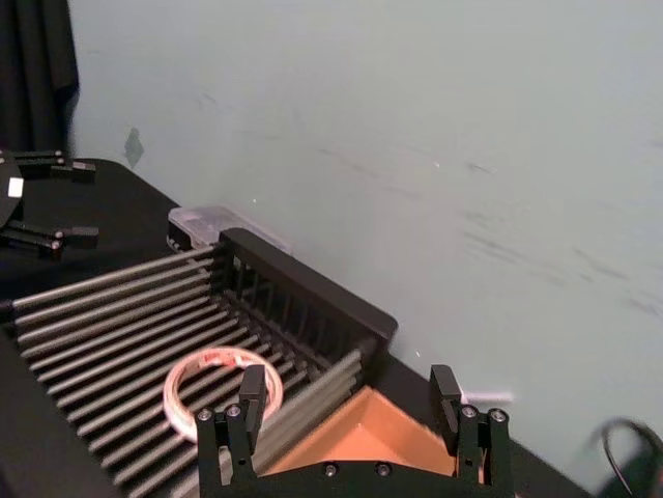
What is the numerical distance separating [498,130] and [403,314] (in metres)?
0.211

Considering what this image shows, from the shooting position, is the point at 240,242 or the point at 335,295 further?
the point at 240,242

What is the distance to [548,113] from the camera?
318 millimetres

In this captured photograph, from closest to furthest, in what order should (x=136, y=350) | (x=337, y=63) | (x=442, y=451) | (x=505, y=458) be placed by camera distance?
(x=505, y=458) < (x=442, y=451) < (x=136, y=350) < (x=337, y=63)

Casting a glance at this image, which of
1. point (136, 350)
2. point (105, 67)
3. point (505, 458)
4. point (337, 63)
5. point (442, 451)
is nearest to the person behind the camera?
point (505, 458)

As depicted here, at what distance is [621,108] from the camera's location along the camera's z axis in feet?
0.950

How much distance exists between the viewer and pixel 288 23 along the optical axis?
46.1cm

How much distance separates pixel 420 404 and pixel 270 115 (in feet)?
1.237

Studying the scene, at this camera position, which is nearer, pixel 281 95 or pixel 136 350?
pixel 136 350

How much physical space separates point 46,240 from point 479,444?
315 millimetres

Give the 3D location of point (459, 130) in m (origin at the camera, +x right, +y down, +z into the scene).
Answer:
(0.112, -0.112, 0.365)

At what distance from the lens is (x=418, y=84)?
0.380 metres

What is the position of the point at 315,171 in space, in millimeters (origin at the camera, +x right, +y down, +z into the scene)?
(-22, -99, 484)

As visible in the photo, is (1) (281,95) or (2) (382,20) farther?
(1) (281,95)

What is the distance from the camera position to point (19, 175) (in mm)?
322

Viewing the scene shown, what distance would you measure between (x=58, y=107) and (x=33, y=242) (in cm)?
82.3

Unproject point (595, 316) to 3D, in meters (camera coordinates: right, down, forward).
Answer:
(0.212, 0.050, 0.328)

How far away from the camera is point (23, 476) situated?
18.1 cm

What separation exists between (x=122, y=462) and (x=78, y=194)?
506 millimetres

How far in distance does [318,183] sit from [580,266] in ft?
0.933

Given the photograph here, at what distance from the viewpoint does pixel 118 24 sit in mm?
700

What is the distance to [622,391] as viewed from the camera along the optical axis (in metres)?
0.327

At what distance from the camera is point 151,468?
11.06 inches
